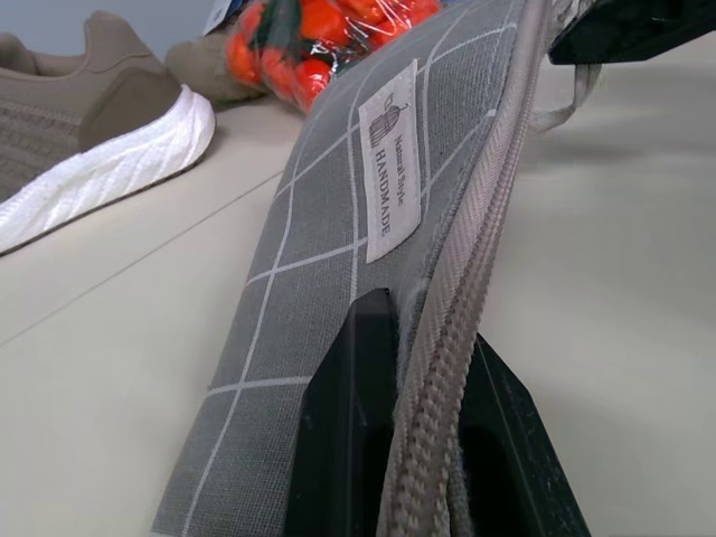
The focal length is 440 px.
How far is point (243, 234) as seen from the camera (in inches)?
8.92

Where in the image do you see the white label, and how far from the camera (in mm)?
(392, 163), 118 mm

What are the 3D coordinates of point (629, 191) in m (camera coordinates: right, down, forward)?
(0.099, -0.029, 0.159)

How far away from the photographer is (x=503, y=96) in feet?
0.29

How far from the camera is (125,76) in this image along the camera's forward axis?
290mm

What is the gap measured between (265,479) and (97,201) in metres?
0.28

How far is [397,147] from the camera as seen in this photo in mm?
119

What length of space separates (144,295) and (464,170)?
173 mm

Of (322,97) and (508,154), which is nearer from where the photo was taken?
(508,154)

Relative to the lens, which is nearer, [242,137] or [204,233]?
[204,233]

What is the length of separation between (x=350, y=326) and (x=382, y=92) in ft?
0.28

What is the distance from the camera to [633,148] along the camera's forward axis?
6.99 inches

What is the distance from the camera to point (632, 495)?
3.44 inches

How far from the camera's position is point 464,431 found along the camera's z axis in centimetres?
6.0

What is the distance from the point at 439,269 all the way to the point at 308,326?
55 mm

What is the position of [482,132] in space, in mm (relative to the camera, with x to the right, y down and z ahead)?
(25, -28, 88)

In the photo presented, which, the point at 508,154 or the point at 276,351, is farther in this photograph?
the point at 276,351

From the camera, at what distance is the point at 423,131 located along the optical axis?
11.1 cm
